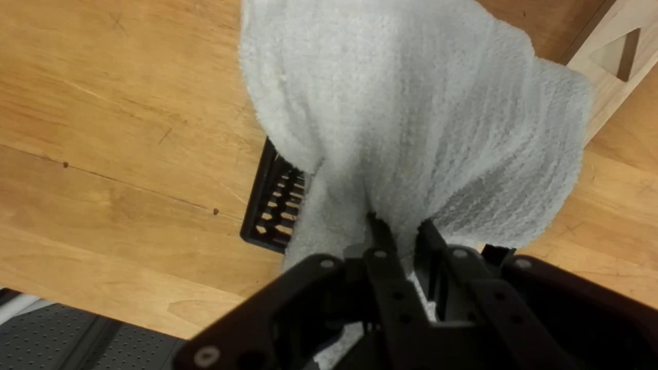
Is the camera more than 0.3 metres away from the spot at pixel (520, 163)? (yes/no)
No
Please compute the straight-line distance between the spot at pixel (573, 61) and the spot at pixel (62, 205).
That's roughly 0.436 metres.
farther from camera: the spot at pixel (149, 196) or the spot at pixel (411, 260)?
The spot at pixel (149, 196) is the more distant one.
